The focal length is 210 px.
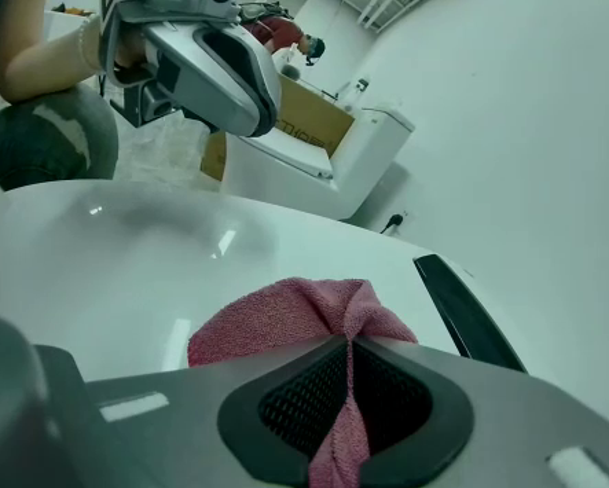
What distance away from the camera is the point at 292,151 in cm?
69.3

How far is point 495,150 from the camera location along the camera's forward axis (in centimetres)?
35.6

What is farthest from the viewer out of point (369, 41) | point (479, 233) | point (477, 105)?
point (369, 41)

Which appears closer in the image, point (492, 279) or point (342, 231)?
point (342, 231)

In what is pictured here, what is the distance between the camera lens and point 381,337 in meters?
0.106

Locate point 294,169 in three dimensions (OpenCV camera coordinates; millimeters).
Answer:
(-37, -242, 661)

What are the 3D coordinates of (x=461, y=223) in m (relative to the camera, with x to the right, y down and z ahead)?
(0.385, -0.047, 0.417)

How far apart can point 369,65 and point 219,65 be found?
3231 mm

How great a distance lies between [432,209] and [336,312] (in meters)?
0.554

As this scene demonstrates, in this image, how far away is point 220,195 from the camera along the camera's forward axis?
0.218 metres

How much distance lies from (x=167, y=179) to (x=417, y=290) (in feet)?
3.660

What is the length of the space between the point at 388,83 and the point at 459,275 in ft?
5.649

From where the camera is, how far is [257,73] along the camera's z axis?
0.379 ft

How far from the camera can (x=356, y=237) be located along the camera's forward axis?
0.800ft

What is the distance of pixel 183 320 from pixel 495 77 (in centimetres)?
93.1

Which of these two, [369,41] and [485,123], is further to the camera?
[369,41]

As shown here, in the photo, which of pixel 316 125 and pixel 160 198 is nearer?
pixel 160 198

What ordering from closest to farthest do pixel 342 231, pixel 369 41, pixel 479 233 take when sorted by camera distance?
1. pixel 342 231
2. pixel 479 233
3. pixel 369 41

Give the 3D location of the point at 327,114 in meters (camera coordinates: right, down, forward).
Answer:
(0.093, -0.640, 0.914)

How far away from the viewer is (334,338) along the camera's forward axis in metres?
0.110

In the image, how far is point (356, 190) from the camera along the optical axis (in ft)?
2.299

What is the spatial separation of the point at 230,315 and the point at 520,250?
0.475 m

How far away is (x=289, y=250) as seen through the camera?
18.8 centimetres
